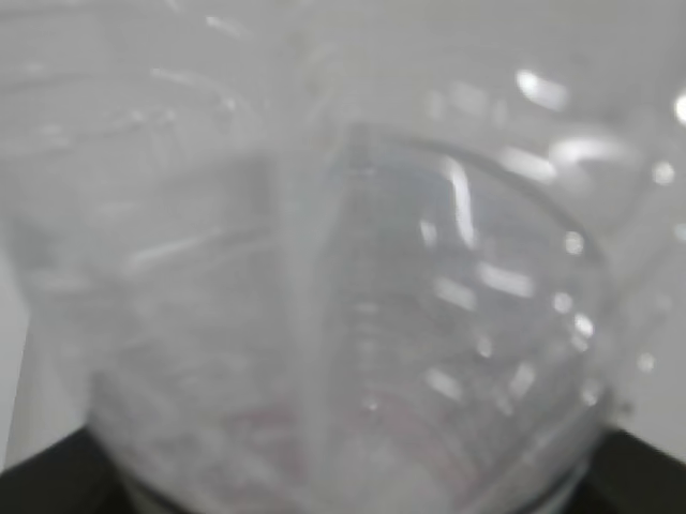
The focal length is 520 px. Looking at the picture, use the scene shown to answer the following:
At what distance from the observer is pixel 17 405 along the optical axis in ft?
1.204
